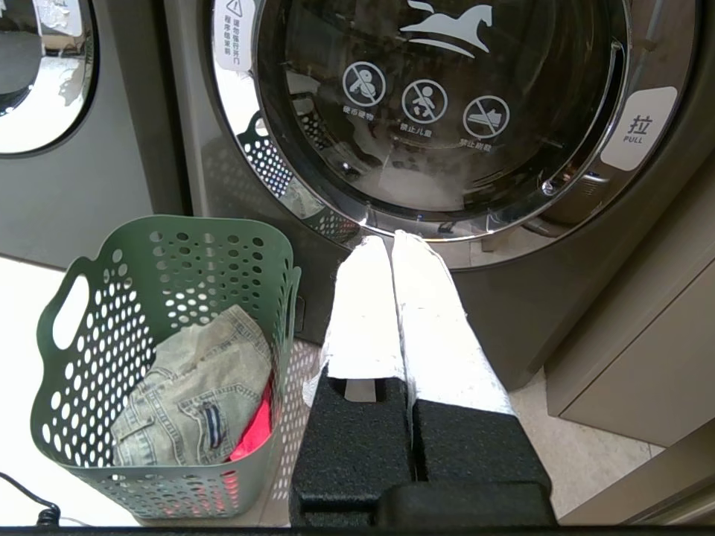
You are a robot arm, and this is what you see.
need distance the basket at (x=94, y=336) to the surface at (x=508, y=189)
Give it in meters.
0.579 meters
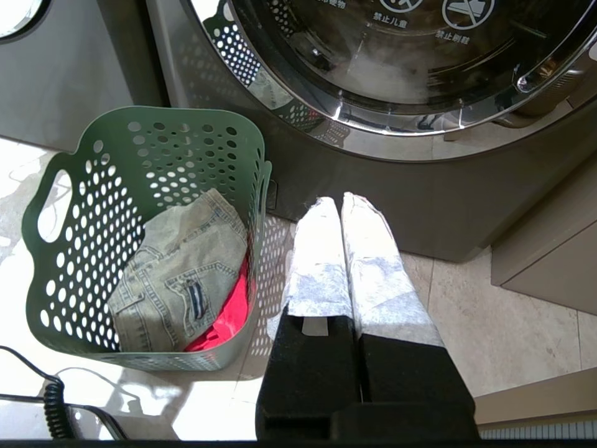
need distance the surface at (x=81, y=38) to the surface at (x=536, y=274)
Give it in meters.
0.911 meters
